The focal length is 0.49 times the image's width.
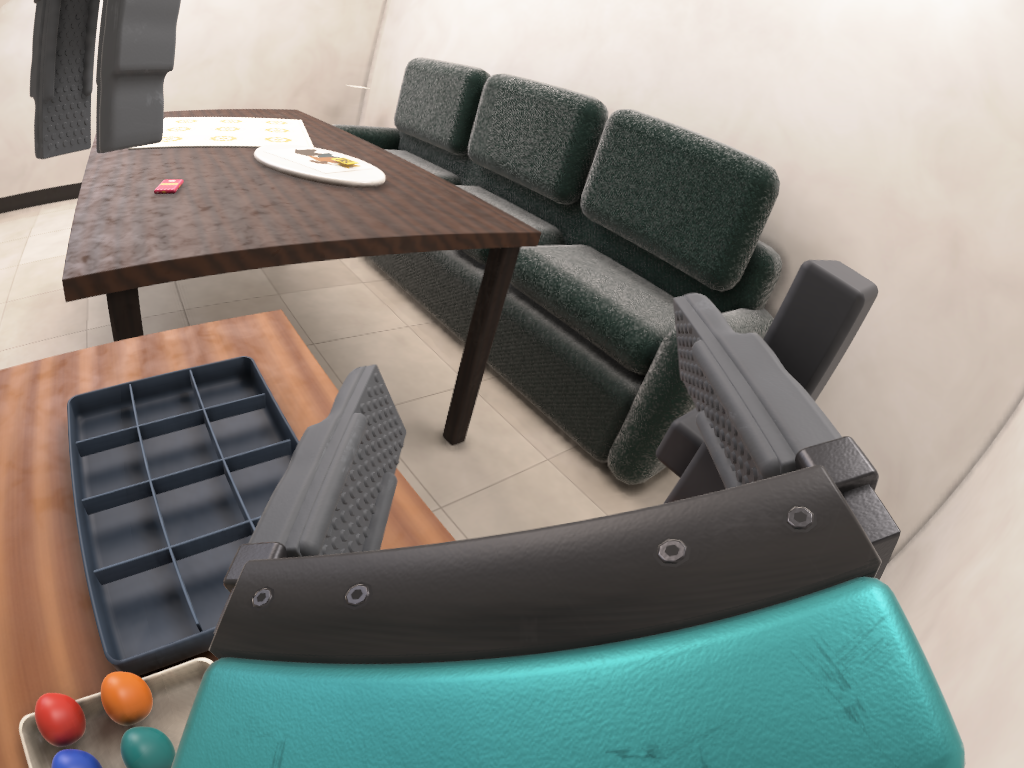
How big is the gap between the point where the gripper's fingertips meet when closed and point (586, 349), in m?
1.579

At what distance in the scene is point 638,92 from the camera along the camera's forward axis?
1953 millimetres

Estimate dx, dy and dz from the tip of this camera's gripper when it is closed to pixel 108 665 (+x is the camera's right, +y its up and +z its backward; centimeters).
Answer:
(-25.2, -17.6, -4.4)

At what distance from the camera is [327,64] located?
3197 millimetres

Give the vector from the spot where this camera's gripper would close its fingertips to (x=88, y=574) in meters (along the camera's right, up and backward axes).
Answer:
(-0.272, -0.125, -0.063)

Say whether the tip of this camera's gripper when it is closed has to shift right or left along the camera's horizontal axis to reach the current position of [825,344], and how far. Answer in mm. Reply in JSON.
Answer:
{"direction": "right", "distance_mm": 74}

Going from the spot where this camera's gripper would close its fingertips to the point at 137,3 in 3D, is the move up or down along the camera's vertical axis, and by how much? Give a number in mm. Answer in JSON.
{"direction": "up", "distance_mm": 127}

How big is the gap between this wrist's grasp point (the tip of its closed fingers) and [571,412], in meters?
1.592

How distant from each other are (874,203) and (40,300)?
3.462 metres

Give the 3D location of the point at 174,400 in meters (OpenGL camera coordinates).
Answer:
(-0.313, -0.015, -0.388)

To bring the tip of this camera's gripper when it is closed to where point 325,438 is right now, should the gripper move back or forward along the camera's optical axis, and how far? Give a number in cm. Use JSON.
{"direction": "back", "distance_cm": 3.3}

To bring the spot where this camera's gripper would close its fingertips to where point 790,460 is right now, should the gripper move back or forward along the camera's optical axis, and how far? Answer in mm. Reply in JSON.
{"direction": "back", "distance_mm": 77}

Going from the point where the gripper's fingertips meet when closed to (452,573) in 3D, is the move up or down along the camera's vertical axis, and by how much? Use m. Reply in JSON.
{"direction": "down", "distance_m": 0.030}

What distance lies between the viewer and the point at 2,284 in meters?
1.502

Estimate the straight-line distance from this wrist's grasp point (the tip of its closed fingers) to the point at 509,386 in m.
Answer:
1.823

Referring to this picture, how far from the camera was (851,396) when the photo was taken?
1605mm

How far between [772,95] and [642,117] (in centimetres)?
54.6

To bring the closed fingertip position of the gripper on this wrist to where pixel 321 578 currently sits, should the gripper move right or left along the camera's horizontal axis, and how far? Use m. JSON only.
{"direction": "left", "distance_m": 0.035}

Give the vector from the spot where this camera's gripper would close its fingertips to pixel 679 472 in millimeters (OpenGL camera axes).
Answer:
(52, -35, -10)

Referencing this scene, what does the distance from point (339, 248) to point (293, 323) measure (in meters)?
1.212
